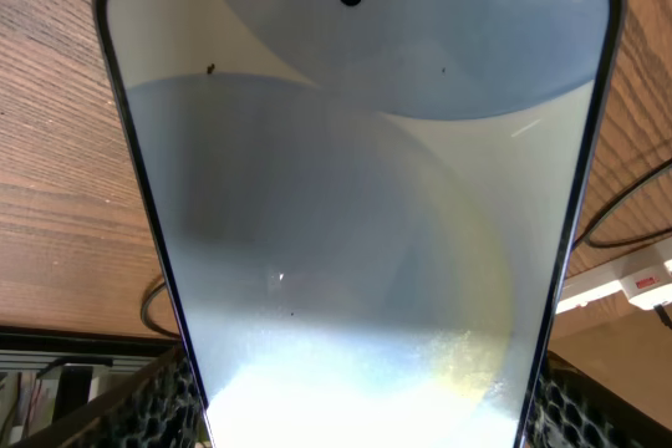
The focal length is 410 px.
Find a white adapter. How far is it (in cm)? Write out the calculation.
Location: (642, 268)
Edge pixels: (630, 254), (651, 306)
Apparent size = √((651 - 630)² + (306 - 254)²) = 56 px
Real size ≈ 6.1 cm
Distance from the camera = focal length × real size / apparent size = 410 × 6.1 / 56 = 44.7 cm
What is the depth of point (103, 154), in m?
0.193
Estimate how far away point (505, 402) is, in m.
0.087
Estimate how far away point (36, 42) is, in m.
0.143
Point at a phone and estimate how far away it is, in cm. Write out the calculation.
Location: (361, 132)
Edge pixels: (151, 223), (575, 223)
Apparent size = 575 - 151 = 424 px
Real size ≈ 7.5 cm
Distance from the camera = focal length × real size / apparent size = 410 × 7.5 / 424 = 7.3 cm
